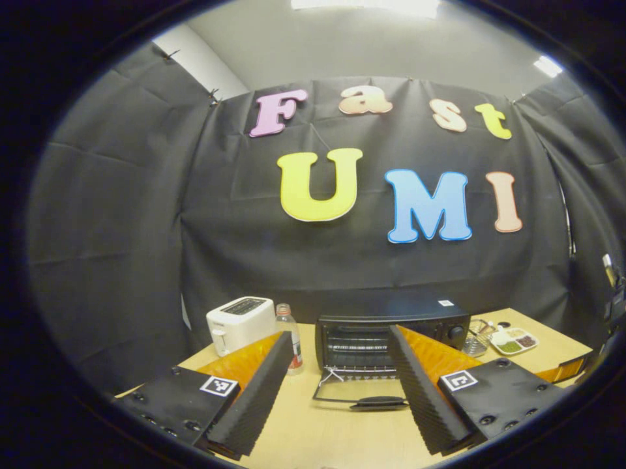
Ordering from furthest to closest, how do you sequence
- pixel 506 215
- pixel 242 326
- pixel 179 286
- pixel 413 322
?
1. pixel 179 286
2. pixel 506 215
3. pixel 242 326
4. pixel 413 322

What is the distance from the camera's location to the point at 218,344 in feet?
1.536

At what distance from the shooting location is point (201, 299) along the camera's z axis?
89.6 centimetres

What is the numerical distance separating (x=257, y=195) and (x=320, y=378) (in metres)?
0.793

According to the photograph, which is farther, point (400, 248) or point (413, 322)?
point (400, 248)

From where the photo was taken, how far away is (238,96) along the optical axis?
99.1 cm

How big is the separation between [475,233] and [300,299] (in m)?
0.792

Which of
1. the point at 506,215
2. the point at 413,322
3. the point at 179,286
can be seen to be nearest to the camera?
the point at 413,322

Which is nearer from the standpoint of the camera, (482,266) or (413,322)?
(413,322)

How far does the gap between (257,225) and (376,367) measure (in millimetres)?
716

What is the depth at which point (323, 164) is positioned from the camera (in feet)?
2.720

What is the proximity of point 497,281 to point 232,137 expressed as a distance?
1517 millimetres

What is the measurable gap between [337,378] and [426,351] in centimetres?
46.2

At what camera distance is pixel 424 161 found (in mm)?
730

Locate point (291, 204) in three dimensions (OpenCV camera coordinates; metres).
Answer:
(-0.086, -0.134, 0.823)

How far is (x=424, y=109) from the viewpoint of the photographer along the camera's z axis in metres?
0.730

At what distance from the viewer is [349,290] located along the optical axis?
769 millimetres

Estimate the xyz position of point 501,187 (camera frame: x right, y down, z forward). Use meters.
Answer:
(0.849, -0.259, 0.637)

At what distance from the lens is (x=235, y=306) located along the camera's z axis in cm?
60.6

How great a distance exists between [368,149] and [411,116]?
0.318 metres

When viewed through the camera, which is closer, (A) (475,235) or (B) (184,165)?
(A) (475,235)

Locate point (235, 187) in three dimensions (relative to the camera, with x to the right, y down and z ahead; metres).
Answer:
(-0.361, -0.242, 0.892)

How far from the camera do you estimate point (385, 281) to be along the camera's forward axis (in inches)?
29.16
